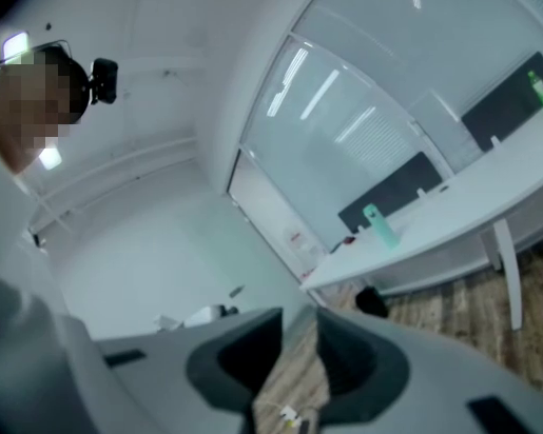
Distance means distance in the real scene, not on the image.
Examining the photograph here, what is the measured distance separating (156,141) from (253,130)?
6.377 feet

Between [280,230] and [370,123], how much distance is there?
7.847ft

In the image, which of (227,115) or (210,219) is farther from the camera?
(210,219)

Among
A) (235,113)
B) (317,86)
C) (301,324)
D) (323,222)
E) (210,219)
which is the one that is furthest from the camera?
(210,219)

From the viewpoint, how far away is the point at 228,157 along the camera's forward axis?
2149 millimetres

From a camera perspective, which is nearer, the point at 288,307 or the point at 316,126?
the point at 316,126

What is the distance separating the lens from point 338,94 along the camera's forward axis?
0.926 m

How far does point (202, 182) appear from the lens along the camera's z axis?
2634 mm

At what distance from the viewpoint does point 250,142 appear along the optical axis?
1792 mm

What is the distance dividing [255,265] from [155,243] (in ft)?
4.590

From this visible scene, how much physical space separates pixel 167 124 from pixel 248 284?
9.226ft

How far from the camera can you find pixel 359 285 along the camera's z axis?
147.5 cm

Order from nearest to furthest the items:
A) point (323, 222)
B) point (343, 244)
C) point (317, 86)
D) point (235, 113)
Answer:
point (317, 86) → point (343, 244) → point (323, 222) → point (235, 113)

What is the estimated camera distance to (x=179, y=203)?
230.3 cm

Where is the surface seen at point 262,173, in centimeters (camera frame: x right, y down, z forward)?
(-11.5, -50.9, 183.6)

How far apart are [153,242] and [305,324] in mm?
2383

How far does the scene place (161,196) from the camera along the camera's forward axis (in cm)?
226.3

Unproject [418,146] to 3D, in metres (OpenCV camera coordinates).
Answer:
(0.876, -0.461, 0.696)

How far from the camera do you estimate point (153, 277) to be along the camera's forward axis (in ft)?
5.540

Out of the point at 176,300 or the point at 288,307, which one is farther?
the point at 288,307

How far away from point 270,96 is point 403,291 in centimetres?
222.6

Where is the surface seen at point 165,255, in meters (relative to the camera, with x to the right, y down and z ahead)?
(-1.394, 0.469, 1.868)

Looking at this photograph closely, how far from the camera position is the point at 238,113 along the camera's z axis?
5.481ft
